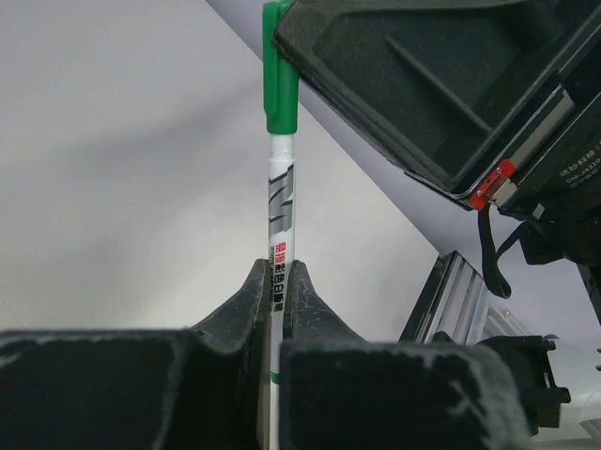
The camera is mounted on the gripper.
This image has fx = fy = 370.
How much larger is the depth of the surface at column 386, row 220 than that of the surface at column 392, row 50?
47.6 cm

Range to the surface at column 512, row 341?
36.6 cm

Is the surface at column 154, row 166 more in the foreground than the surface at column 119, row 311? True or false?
false

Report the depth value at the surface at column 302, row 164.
54.8 cm

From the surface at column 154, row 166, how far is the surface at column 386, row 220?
35.9 cm

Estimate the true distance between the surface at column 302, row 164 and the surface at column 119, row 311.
33.0 cm

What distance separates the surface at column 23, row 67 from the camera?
37.6 cm

